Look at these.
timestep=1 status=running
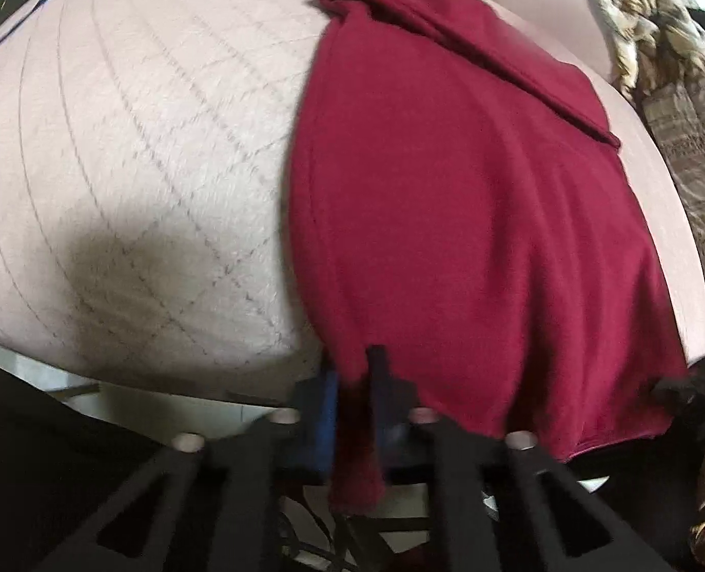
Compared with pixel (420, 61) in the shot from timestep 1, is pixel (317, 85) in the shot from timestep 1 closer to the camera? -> yes
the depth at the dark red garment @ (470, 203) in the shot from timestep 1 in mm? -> 139
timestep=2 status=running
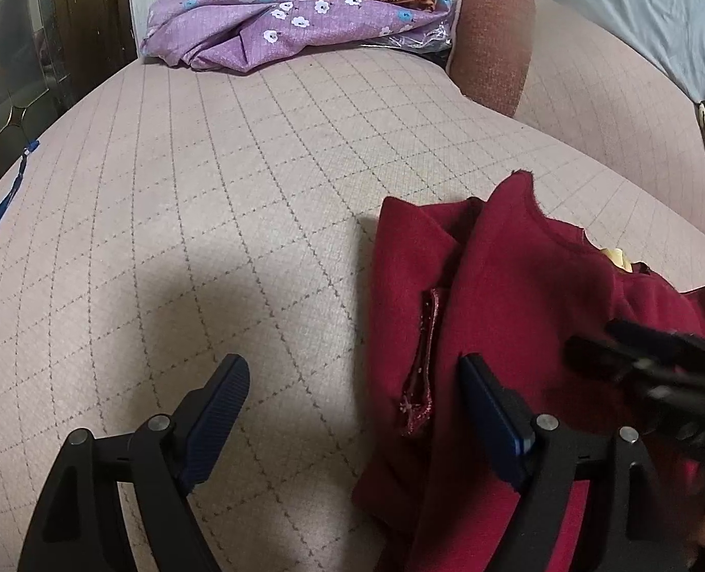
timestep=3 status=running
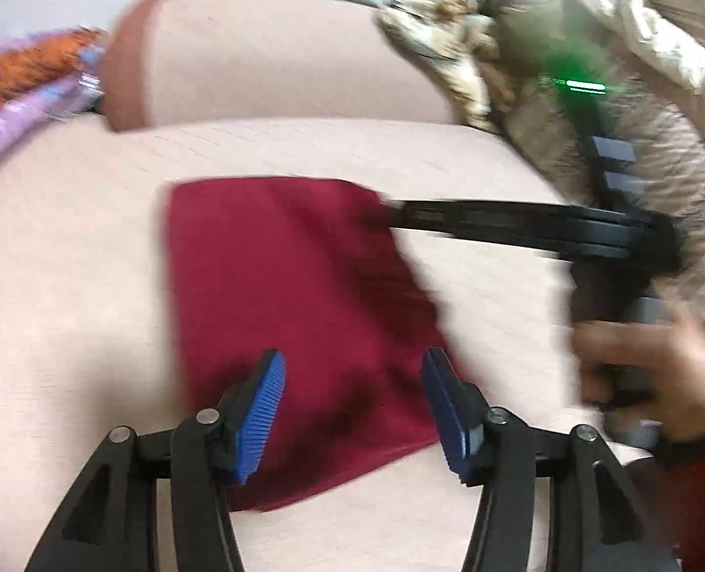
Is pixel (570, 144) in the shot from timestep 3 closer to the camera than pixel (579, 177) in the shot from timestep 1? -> no
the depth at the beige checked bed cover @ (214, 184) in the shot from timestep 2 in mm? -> 194
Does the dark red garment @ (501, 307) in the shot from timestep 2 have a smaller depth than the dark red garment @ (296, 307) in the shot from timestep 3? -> yes
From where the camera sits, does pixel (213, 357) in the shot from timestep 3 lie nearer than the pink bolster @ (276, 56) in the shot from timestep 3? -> yes
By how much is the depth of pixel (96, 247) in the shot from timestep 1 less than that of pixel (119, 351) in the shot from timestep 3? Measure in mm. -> 103
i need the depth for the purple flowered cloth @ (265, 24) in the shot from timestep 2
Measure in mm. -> 261
